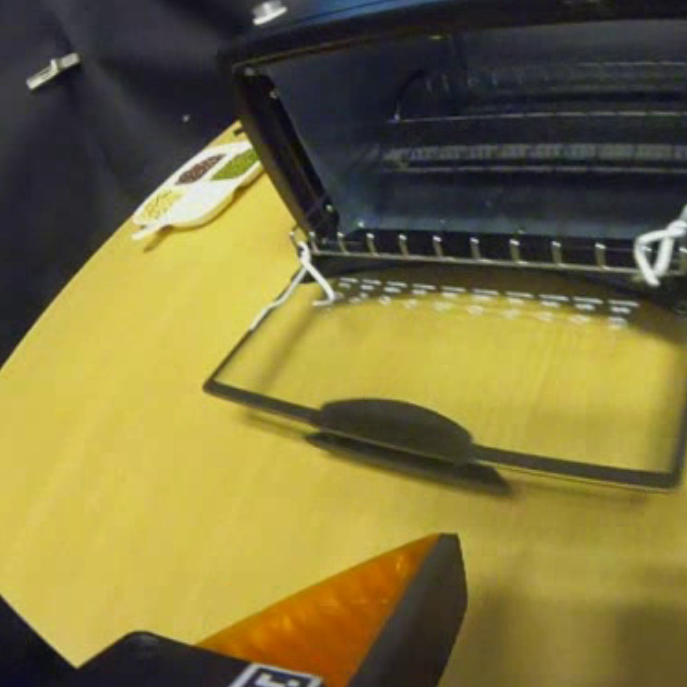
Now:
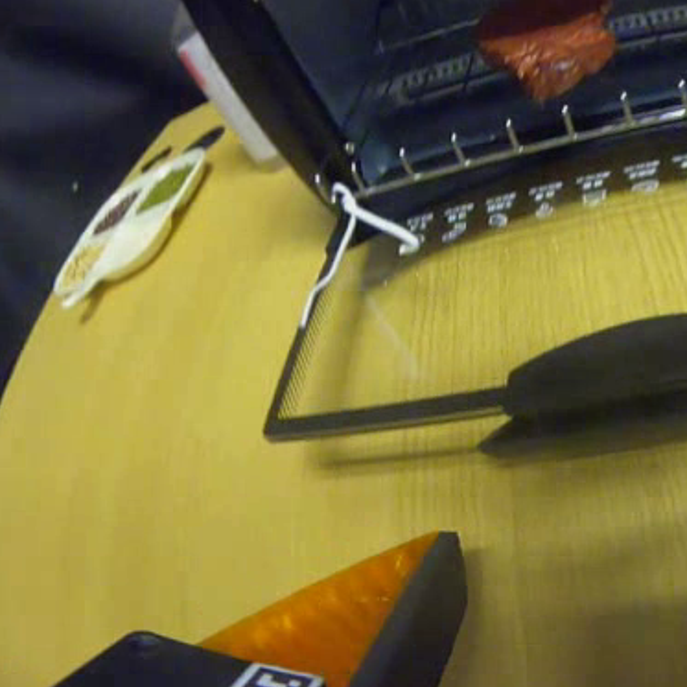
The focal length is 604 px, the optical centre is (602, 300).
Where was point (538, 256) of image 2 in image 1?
[425, 327]
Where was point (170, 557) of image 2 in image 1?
[137, 439]
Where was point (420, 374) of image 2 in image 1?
[314, 386]
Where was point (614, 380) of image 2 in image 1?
[363, 430]
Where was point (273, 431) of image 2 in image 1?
[210, 389]
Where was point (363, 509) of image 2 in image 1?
[250, 450]
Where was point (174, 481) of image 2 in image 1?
[160, 394]
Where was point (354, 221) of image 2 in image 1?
[306, 267]
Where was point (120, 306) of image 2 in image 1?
[175, 250]
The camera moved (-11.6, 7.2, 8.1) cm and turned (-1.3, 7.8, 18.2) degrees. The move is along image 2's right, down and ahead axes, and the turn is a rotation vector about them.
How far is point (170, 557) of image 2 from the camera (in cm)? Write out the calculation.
Match in image 1: (137, 439)
Lens distortion: too large to triangulate
Depth ≈ 18.9 cm
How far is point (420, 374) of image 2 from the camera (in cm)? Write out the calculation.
Match in image 1: (314, 386)
Lens distortion: too large to triangulate
Depth ≈ 22.2 cm
